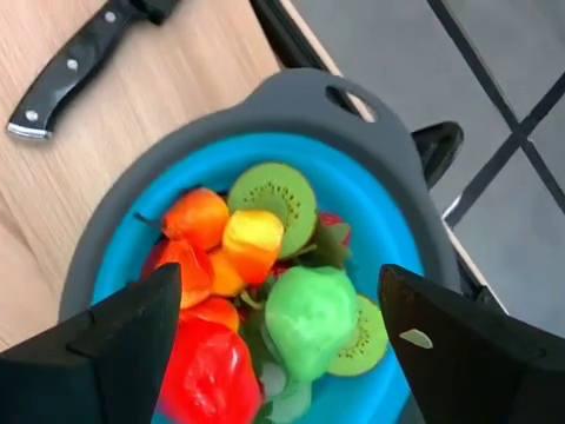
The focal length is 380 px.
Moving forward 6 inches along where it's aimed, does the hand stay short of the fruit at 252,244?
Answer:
No
